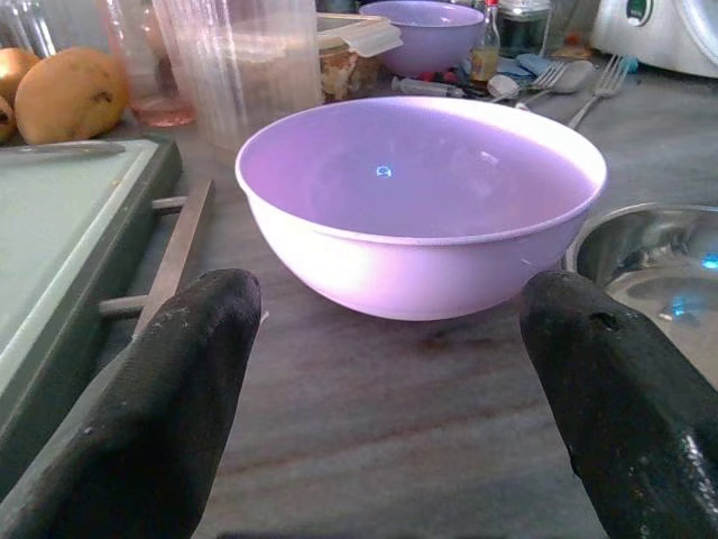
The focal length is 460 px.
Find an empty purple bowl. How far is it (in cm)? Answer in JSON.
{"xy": [421, 203], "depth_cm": 22.8}
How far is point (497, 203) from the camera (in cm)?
21.1
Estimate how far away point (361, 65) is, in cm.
39.8
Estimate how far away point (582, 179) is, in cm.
17.0
